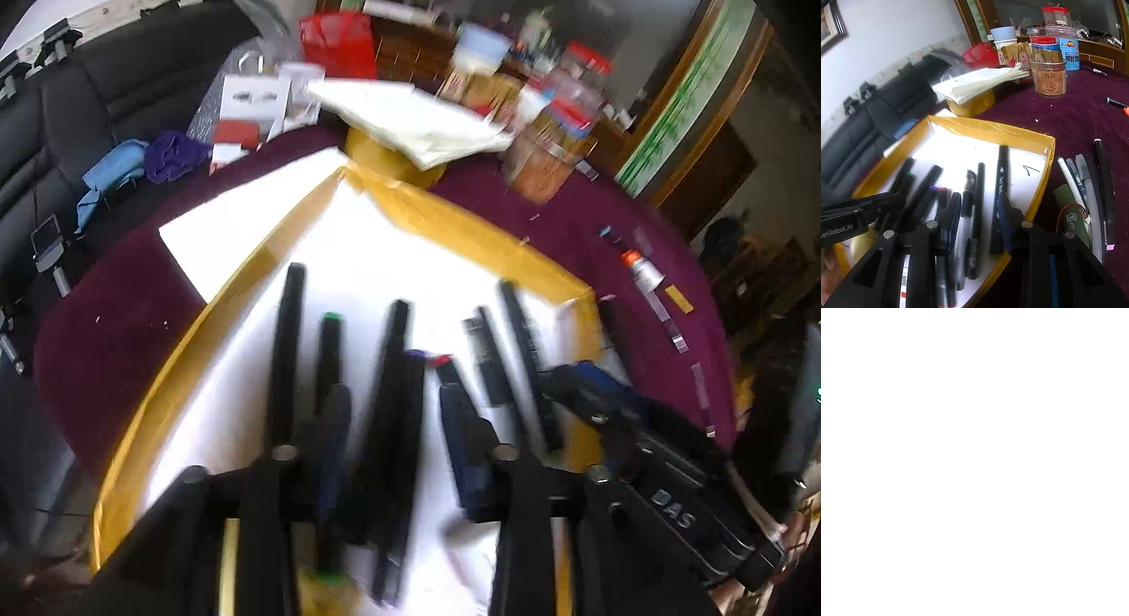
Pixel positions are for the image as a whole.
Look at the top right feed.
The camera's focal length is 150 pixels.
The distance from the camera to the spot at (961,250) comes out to 12.4 cm.
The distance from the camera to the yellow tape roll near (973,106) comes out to 28.6 cm.
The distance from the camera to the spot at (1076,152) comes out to 16.7 cm.
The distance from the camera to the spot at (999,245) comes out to 11.2 cm.
